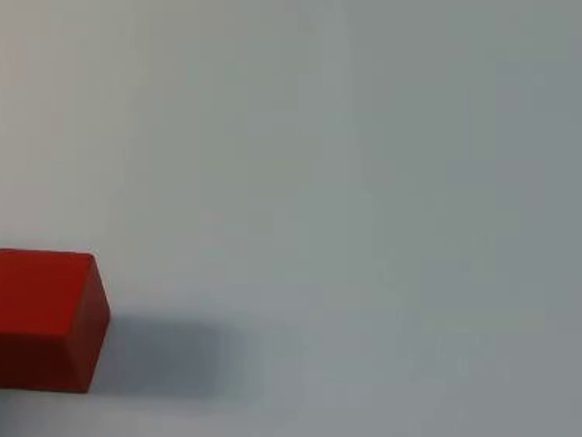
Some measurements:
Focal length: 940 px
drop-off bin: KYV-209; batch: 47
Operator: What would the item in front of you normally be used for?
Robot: Stacking or building, as a toy block
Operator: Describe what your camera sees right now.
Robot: A red block with flat sides sits at the lower left, partly cut off by the edge of the view. It rests on a plain, pale grey surface and casts a soft shadow to its right. Nothing else is in view.
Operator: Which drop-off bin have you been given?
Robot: The drop-off bin is KYV-209.
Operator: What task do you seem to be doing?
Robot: I may be about to pick up or move a red block, but no gripper is visible and the task isn't clear from this view.
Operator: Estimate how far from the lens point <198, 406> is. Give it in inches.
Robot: Maybe 17.6 inches.
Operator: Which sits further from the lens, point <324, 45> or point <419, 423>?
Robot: My answer is point <324, 45>.
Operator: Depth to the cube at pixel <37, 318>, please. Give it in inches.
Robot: Somewhere near 16.8 inches.
